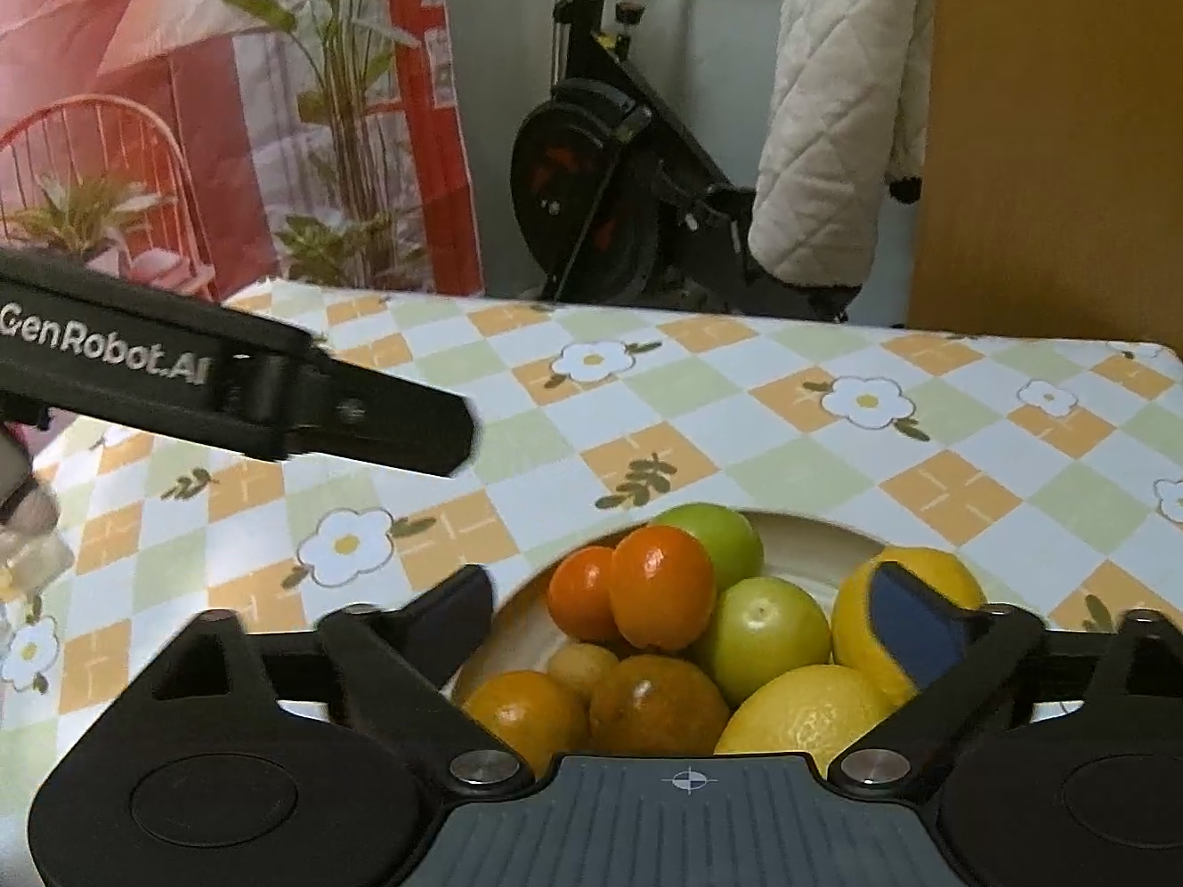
distant one of the plate, the larger orange at (660, 571) = plate
object width the larger orange at (660, 571) (millimeters) = 35
the yellow lemon-like fruit at (818, 712)/the green apple-like fruit at (768, 627) farther from lens = green apple-like fruit
the yellow lemon-like fruit at (818, 712) distance from the larger orange at (660, 571) (millimeters) = 67
